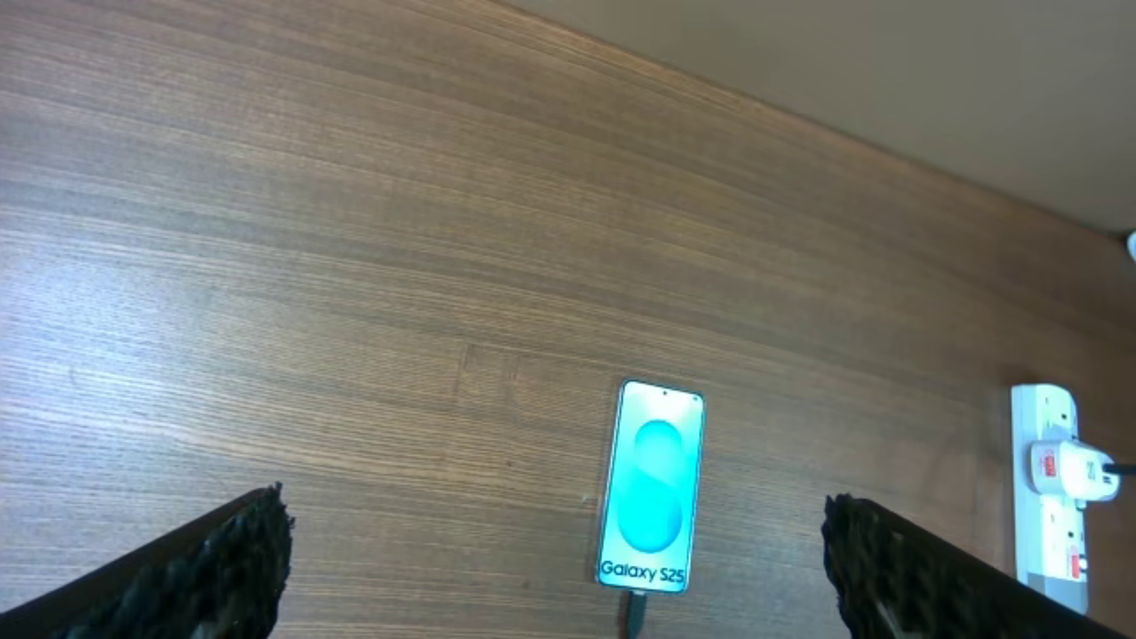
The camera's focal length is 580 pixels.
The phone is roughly 0.07 metres across.
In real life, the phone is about 0.14 metres long.
